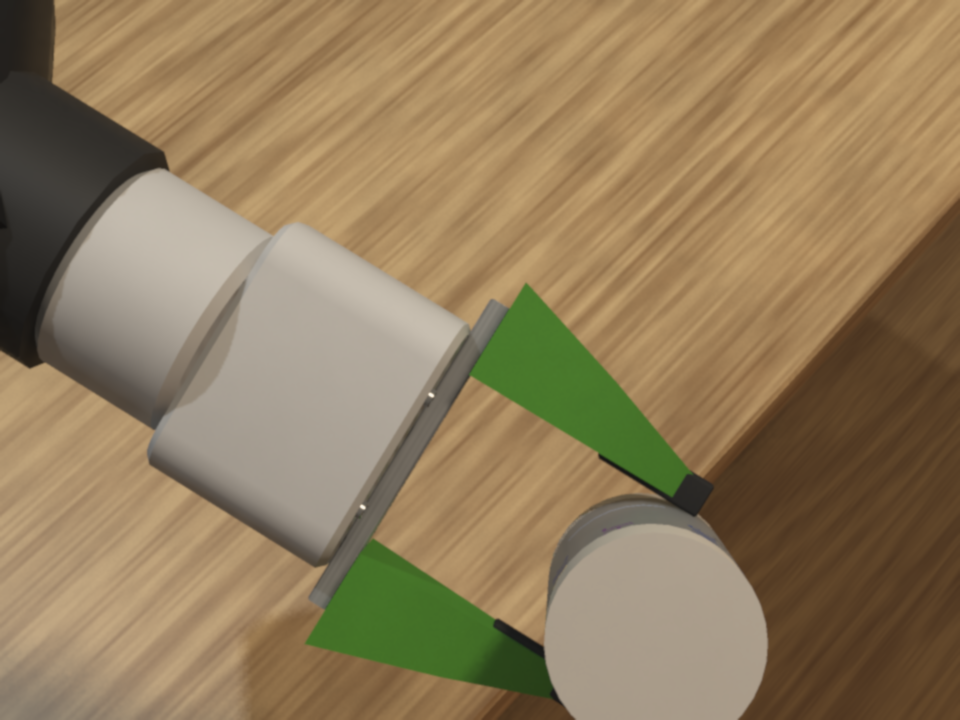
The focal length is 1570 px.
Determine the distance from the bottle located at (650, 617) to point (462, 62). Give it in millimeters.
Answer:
521
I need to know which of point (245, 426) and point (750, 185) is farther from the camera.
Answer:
point (750, 185)
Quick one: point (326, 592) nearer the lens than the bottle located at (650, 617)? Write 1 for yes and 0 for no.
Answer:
0
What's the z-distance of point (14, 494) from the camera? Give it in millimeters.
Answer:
707
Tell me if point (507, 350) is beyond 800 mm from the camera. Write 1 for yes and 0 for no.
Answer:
0
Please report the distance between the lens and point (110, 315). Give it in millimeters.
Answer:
393
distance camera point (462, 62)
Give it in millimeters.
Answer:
830
